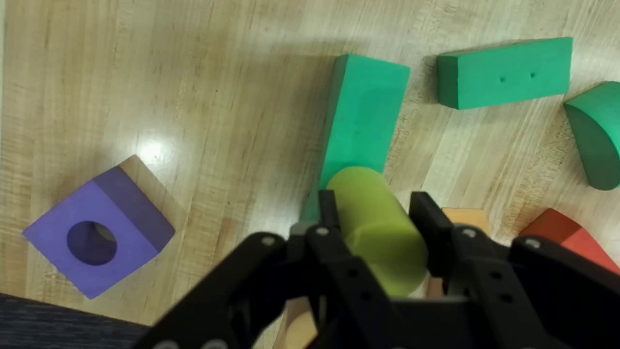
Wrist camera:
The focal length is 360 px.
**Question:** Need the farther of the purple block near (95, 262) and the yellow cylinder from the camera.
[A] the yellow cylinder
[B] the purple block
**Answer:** B

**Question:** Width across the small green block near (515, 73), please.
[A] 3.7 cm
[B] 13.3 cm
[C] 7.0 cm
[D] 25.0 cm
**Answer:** A

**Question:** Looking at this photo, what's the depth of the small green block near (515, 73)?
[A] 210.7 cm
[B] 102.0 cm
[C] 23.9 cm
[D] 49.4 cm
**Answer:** C

